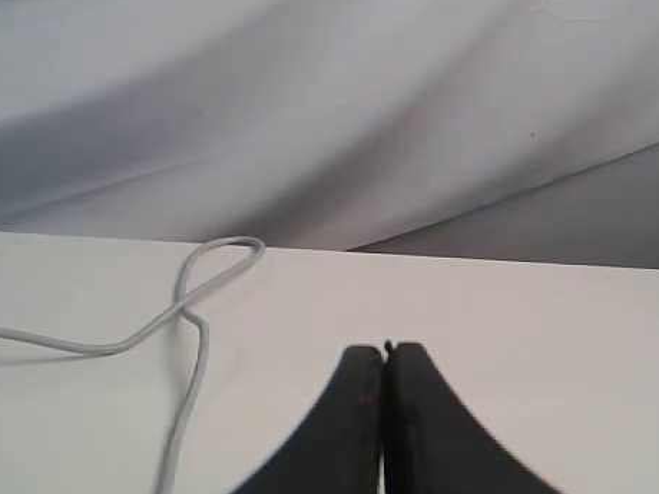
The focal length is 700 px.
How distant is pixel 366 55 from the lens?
86.1 cm

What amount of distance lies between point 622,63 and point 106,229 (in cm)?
70.2

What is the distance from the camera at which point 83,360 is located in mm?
528

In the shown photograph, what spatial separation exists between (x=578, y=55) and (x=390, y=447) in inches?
32.99

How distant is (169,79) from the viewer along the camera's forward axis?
89.1 cm

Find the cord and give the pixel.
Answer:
(199,354)

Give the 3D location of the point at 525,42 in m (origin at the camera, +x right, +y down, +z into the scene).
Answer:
(0.237, -0.248, 0.840)

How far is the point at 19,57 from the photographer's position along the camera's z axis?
2.927 ft

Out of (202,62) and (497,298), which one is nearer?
(497,298)

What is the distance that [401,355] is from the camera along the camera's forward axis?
113 millimetres

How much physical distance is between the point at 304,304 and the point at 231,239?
15.4 cm

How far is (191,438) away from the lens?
451mm

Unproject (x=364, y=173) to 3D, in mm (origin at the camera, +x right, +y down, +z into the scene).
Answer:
(47, -97, 929)

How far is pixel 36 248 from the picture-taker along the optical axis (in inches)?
27.60

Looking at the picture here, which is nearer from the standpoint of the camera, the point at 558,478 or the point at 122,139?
the point at 558,478

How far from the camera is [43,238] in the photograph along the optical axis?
0.722 m

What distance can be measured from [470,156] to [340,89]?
190mm

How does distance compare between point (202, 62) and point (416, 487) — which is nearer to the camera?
point (416, 487)
